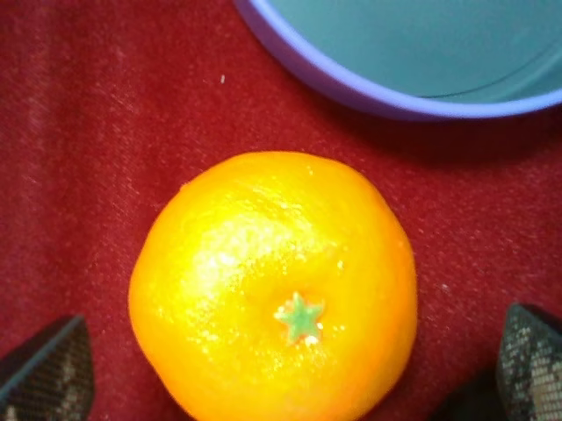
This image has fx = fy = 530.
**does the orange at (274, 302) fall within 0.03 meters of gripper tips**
Yes

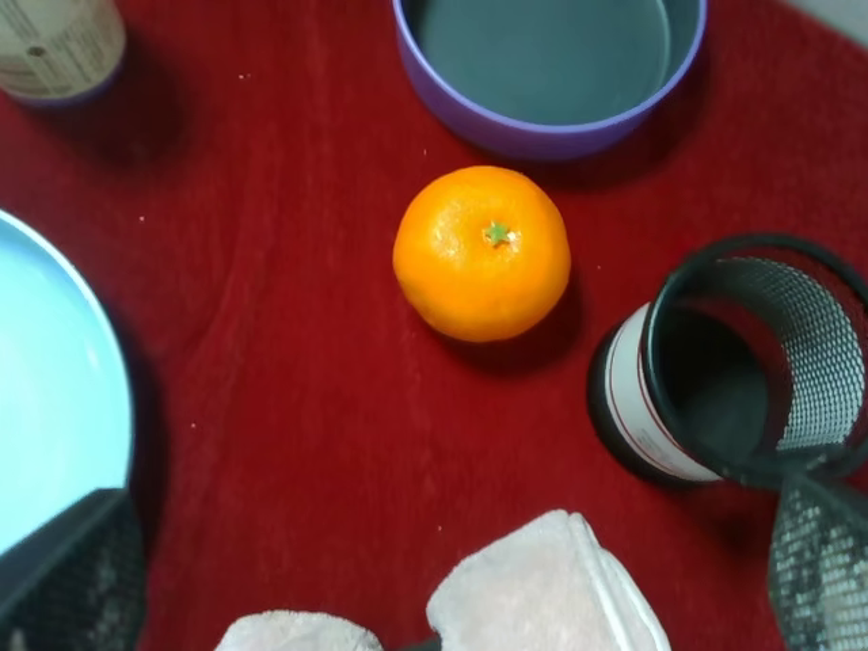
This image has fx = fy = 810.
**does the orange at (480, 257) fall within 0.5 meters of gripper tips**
Yes

